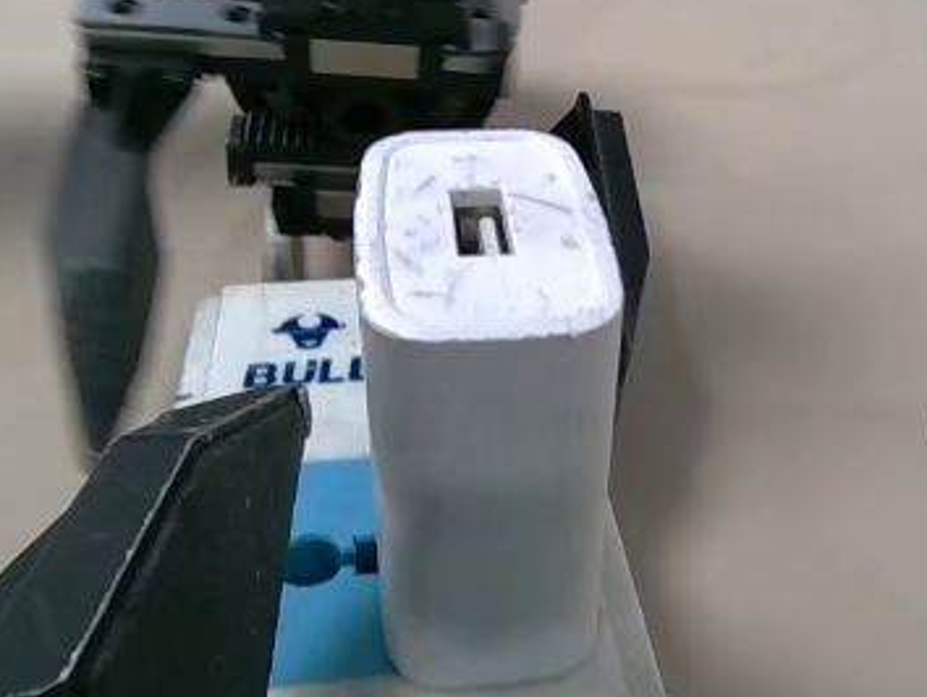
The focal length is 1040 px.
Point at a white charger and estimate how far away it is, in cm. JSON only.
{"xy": [488, 268], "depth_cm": 9.8}
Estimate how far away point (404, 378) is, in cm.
9.1
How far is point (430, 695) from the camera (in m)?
0.110
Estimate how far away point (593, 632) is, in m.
0.114
